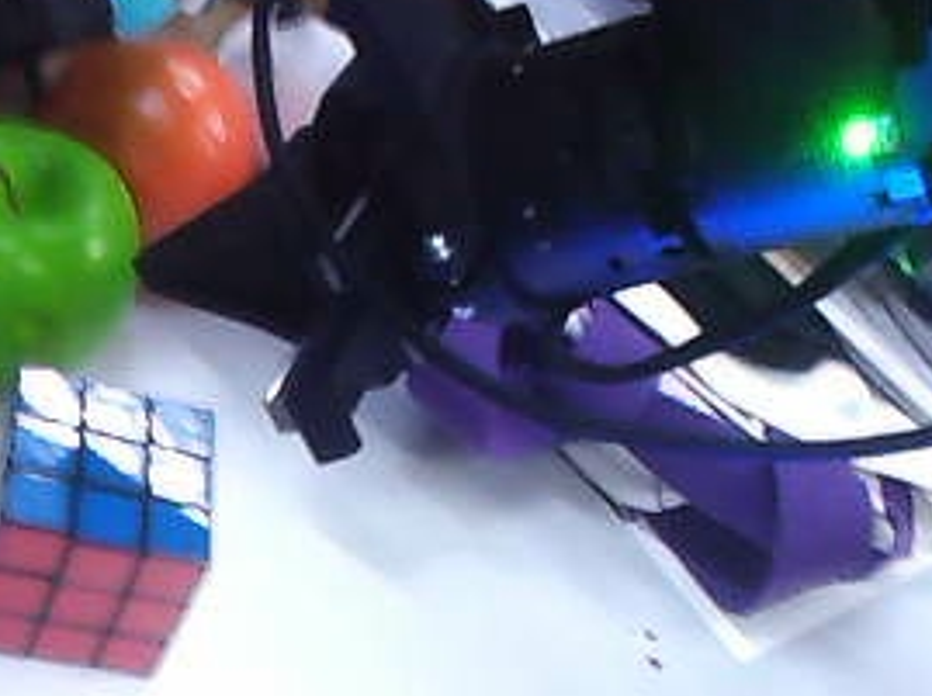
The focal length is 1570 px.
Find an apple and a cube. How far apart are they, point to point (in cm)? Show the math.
Apple: pixel (8, 223), depth ≈ 45.9 cm
Cube: pixel (102, 548), depth ≈ 40.5 cm
Offset in the image plane ≈ 9.9 cm
Depth offset = 45.9 - 40.5 = 5.4 cm
Distance = sqrt(offset in the image plane^2 + depth offset^2) = sqrt(9.9^2 + 5.4^2) = 11.3 cm
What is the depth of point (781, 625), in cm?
57.4
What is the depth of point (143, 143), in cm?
51.3
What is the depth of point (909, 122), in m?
0.294
